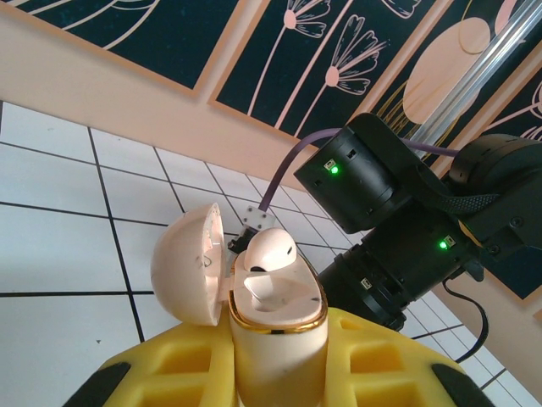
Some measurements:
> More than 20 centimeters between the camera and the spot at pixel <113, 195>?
yes
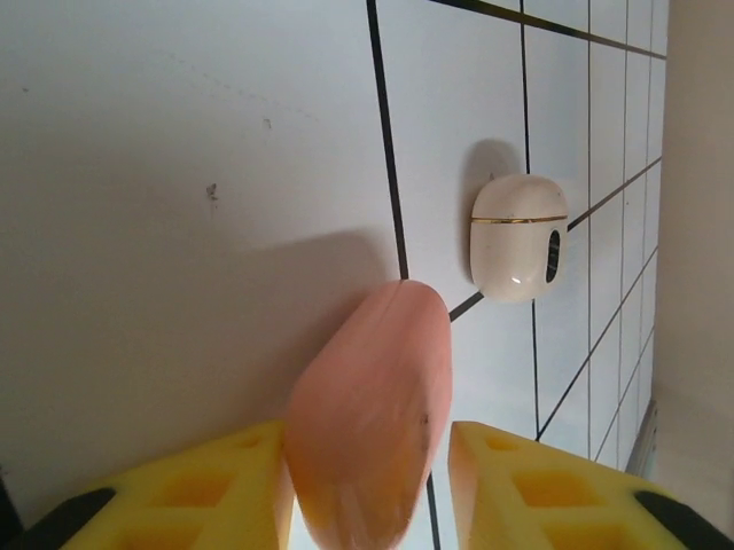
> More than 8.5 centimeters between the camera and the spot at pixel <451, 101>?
yes
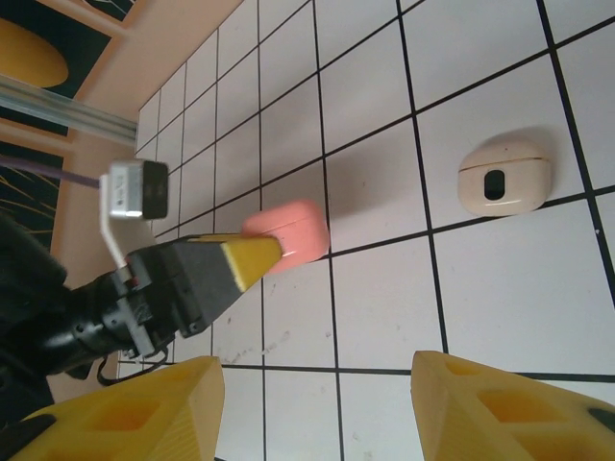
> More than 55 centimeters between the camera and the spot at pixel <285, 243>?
no
